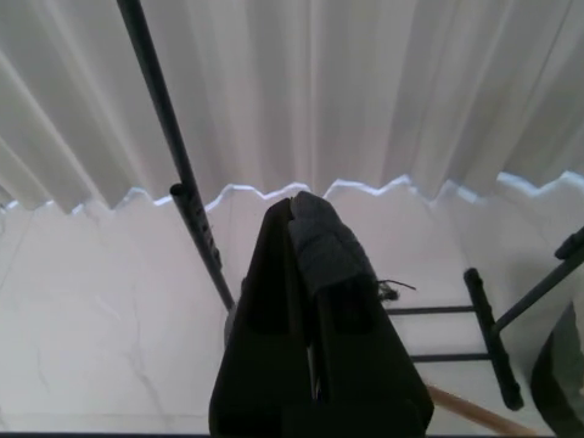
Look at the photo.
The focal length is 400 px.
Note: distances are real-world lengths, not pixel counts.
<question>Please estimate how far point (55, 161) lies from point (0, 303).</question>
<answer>0.52 m</answer>
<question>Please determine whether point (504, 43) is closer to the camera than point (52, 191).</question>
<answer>yes</answer>
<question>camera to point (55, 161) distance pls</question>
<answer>1.30 m</answer>
